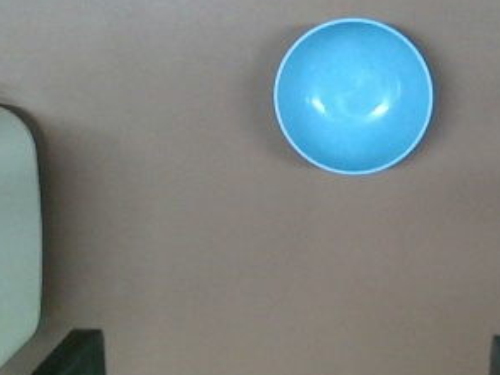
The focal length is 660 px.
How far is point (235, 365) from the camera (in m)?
0.66
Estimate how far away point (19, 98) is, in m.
0.63
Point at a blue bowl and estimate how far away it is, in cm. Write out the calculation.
Position in the image: (352, 81)
Endpoints: (274, 97), (431, 97)
Apparent span = 431 - 274 = 157 px
Actual span ≈ 13.8 cm
Depth = focal length · actual span / apparent span = 660 · 13.8 / 157 = 58.0 cm
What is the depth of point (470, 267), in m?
0.64
